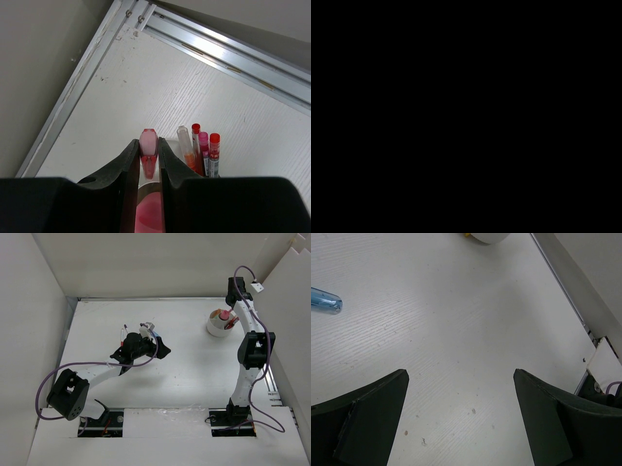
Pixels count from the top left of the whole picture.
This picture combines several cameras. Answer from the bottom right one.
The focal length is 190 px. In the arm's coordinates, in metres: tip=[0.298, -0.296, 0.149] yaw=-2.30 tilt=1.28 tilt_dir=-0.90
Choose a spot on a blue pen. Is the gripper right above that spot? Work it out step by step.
Blue pen: pixel (324, 300)
Spot straight below the gripper: (412, 393)
Offset right in the image ≈ -0.120 m
Offset up in the image ≈ 0.100 m
Image right, in the arm's axes = (cos(yaw), sin(yaw)) = (cos(-2.30), sin(-2.30)) = (-0.666, -0.746)
Image up, in the arm's axes = (-sin(yaw), cos(yaw)) = (0.746, -0.666)
Move = offset right · image right + offset up · image up = -0.120 · (-0.666, -0.746) + 0.100 · (0.746, -0.666) = (0.155, 0.023) m
Target = tip + move = (0.298, -0.296) + (0.155, 0.023) = (0.453, -0.273) m
Length of the move = √(0.155² + 0.023²) = 0.157 m
Lined up (within 0.02 m)? 0.157 ≥ 0.02, so no
